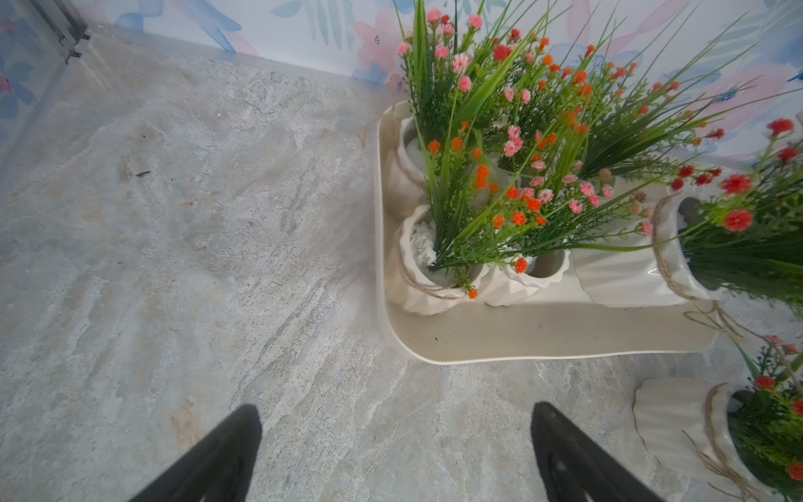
forward distance from the jaw tips along the tool axis to the white ribbed pot at (422, 297): 13.8 cm
